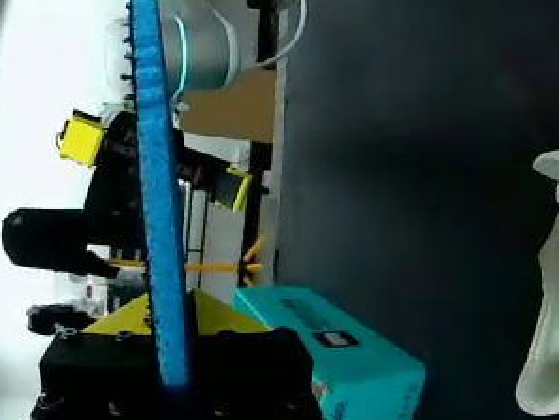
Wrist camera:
Camera distance of the spot at (x=399, y=16)? Answer in a sentence.
It's about 0.54 m away.
Estimate how far from the lens the spot at (x=215, y=134) is. Tell me briefly.
Somewhere near 2.48 m.
Please report the distance between the lens and the spot at (x=505, y=183). Tell me briefly.
Close to 0.38 m.
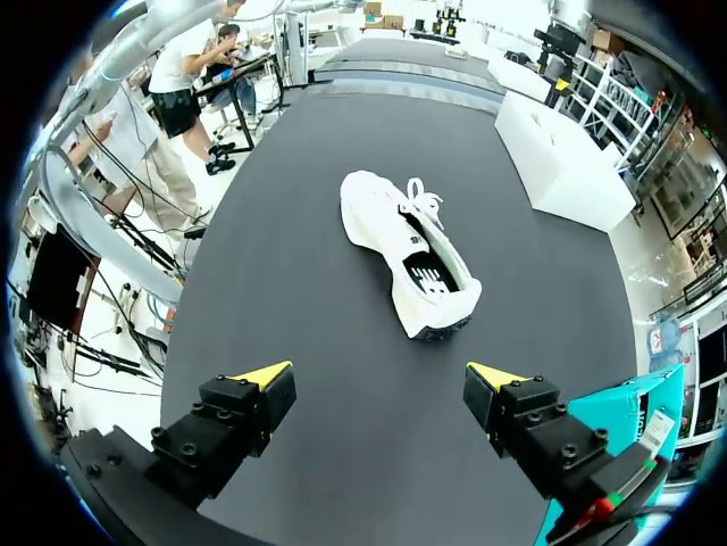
Camera distance of the spot at (x=298, y=180)? Answer in a sentence.
It's about 0.43 m away.
Estimate how far from the lens the spot at (x=356, y=166) is. Tell me briefly.
Somewhere near 0.45 m.
Please report the distance between the lens and the spot at (x=265, y=138). Tell me briefly.
Close to 0.51 m.
